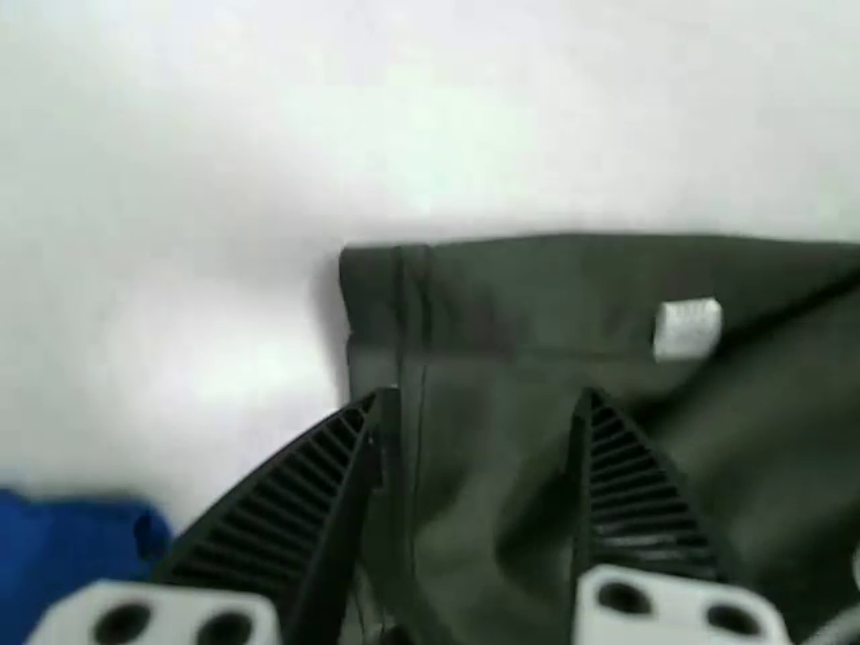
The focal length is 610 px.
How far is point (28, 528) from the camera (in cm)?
16.2
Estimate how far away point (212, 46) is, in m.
0.123
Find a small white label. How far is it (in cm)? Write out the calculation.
Pixel: (688, 329)
Edge pixels: (656, 330), (721, 327)
Size in the image = sqrt((721 - 656)^2 + (330 - 327)^2) = 65 px
True size ≈ 1.5 cm
Depth = focal length * true size / size in the image = 610 * 1.5 / 65 = 14.1 cm
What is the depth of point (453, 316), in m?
0.143
